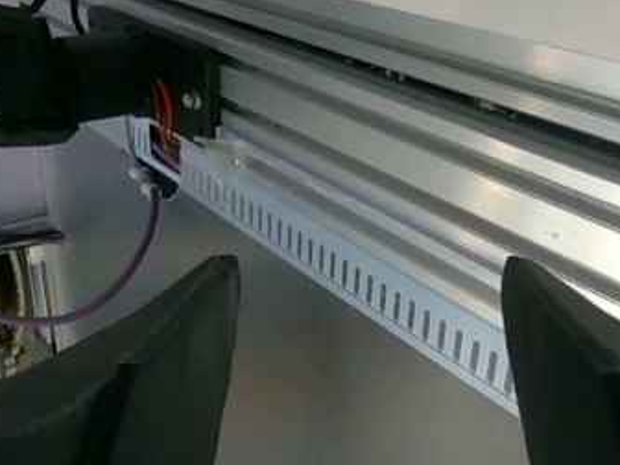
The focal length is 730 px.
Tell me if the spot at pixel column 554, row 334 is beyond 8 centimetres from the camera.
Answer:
yes
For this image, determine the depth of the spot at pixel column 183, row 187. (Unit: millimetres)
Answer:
The spot at pixel column 183, row 187 sits about 566 millimetres away.
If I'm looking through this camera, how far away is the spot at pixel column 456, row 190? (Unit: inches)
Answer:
Depth: 13.2 inches.
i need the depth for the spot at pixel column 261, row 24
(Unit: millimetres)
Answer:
459 millimetres.
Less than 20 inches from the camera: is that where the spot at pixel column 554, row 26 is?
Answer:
yes
